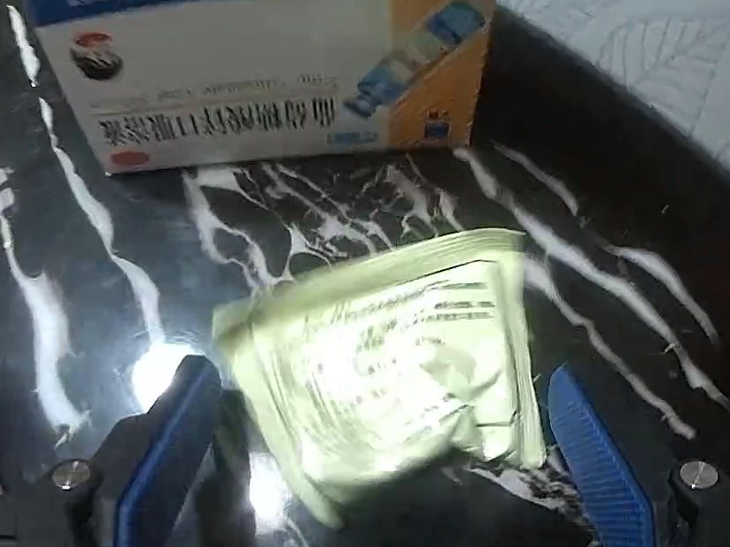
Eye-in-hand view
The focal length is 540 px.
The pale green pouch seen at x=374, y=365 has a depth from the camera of 12 centimeters.
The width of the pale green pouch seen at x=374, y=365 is 7 centimeters.
